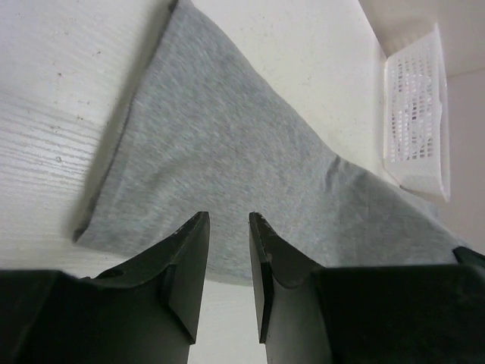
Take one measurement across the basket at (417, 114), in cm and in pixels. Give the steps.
True span ≈ 11.4 cm
Edges: (384, 115), (443, 113)
Apparent span = √((443 − 384)² + (115 − 113)²) = 59 px
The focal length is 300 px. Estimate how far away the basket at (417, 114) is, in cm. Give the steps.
Depth = focal length × true span ÷ apparent span = 300 × 11.4 ÷ 59 = 58.0 cm
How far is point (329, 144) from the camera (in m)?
0.42
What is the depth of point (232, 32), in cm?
26.4
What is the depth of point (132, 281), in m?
0.07
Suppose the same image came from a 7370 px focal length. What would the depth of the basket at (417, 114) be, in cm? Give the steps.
Depth = focal length × true span ÷ apparent span = 7370 × 11.4 ÷ 59 = 1424.0 cm
